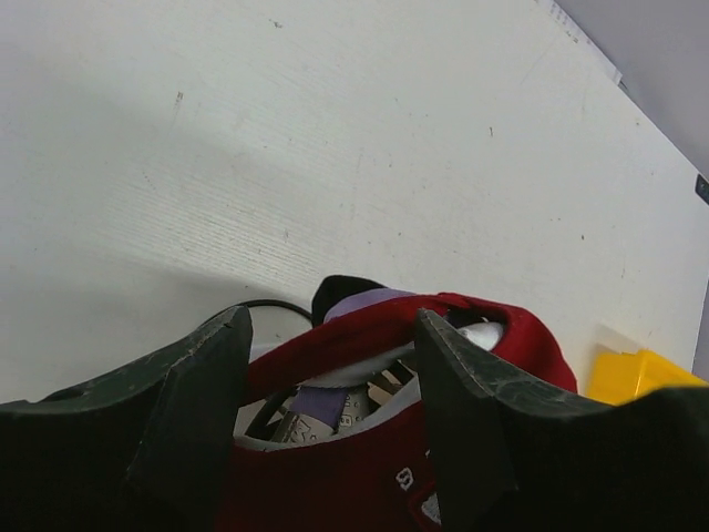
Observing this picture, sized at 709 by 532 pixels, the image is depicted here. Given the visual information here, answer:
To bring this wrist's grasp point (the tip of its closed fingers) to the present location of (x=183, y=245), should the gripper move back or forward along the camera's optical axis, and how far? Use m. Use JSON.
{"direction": "forward", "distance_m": 0.161}

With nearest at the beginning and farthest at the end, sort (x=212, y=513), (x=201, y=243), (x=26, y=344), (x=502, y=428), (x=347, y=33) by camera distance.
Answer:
1. (x=502, y=428)
2. (x=212, y=513)
3. (x=26, y=344)
4. (x=201, y=243)
5. (x=347, y=33)

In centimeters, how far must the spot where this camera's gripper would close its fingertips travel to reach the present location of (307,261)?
21.4

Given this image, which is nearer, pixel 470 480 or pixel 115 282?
pixel 470 480

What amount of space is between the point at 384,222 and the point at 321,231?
0.066 metres

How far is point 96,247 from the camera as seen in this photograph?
283mm

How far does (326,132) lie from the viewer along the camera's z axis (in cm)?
36.5

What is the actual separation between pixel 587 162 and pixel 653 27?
0.554 ft

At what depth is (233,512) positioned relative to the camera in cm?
13.3

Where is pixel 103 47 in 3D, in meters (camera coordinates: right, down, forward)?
(-0.158, -0.145, 0.280)

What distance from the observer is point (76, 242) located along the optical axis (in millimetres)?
277

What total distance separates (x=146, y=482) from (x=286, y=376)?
7.3 cm

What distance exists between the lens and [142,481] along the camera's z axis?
74 mm

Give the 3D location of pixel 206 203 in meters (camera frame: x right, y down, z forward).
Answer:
(-0.102, -0.049, 0.318)

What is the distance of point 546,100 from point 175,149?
0.428 metres

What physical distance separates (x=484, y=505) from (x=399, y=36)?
0.414 m

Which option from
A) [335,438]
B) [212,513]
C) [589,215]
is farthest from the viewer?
[589,215]

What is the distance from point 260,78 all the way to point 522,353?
0.286 m

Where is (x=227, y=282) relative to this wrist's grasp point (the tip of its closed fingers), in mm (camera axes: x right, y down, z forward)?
(-84, -8, 178)

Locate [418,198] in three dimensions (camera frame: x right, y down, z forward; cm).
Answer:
(6.9, -6.8, 41.7)

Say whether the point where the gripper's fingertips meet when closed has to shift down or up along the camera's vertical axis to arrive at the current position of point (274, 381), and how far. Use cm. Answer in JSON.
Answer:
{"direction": "down", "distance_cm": 2.1}

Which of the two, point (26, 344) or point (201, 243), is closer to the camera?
point (26, 344)

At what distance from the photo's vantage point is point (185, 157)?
30.9 cm

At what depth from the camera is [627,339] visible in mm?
625

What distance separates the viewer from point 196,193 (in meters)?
0.314

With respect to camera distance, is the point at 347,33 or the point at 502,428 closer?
the point at 502,428

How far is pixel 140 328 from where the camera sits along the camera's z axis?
0.298 m
